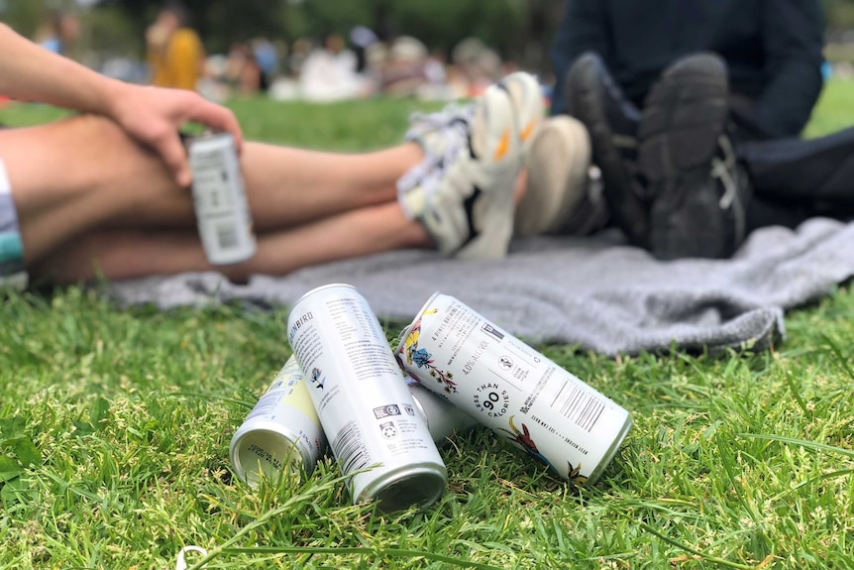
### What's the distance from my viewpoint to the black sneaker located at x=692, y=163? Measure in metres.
1.652 metres.

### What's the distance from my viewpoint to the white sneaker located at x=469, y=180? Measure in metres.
1.680 metres.

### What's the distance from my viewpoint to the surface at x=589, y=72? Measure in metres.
1.719 metres.

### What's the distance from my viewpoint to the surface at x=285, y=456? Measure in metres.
1.127 metres.

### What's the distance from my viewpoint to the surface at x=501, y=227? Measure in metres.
1.750 metres.

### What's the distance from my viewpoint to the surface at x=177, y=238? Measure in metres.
1.678 metres.

